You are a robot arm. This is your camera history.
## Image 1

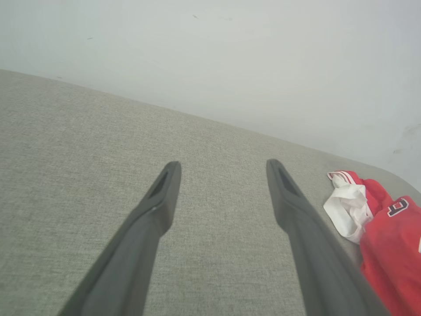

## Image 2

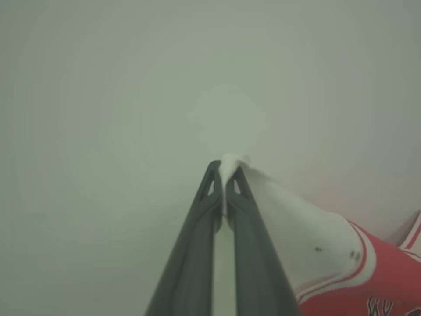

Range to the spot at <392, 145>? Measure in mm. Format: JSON {"answer_mm": 195}
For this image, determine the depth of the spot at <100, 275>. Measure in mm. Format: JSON {"answer_mm": 223}
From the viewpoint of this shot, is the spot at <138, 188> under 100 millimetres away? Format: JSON {"answer": false}
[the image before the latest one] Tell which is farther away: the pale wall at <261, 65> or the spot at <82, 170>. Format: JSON {"answer": "pale wall at <261, 65>"}
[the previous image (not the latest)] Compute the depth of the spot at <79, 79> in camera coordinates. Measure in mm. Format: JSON {"answer_mm": 534}
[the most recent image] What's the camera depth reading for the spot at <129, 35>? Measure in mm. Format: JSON {"answer_mm": 175}
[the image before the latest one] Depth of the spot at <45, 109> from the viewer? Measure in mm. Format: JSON {"answer_mm": 295}
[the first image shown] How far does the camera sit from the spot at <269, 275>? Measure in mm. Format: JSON {"answer_mm": 198}
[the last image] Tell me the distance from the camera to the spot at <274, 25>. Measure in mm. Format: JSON {"answer_mm": 175}
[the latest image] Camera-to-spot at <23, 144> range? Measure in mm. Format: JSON {"answer_mm": 180}
